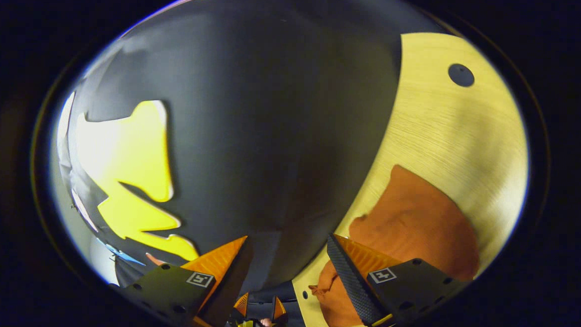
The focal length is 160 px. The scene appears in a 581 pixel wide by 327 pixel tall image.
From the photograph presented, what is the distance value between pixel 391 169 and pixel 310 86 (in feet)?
0.74

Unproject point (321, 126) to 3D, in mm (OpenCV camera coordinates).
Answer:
(45, -61, 223)

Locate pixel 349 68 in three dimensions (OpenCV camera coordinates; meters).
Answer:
(0.089, -0.165, 0.190)

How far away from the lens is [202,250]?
0.26 m

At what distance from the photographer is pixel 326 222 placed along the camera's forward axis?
1.135 feet

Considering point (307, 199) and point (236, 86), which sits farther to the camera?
point (307, 199)

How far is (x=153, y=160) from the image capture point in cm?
15.9

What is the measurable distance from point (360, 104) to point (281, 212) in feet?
0.83

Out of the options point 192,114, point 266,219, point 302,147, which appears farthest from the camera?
point 266,219

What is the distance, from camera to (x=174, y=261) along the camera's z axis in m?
0.25

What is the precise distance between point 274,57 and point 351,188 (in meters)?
0.31

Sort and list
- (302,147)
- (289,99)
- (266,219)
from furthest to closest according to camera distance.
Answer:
(266,219) > (302,147) > (289,99)

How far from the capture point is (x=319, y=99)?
0.20 m

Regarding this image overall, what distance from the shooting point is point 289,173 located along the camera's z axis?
24.2cm

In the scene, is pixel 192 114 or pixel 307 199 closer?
pixel 192 114

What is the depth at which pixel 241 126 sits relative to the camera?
18.7cm

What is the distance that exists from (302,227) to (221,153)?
243 millimetres

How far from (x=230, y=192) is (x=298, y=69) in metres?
0.22

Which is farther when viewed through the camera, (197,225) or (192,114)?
(197,225)

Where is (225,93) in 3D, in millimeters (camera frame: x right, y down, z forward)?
(-77, -96, 162)

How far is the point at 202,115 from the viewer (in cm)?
16.5

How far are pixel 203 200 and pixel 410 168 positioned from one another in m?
0.35

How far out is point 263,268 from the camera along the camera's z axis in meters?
0.36
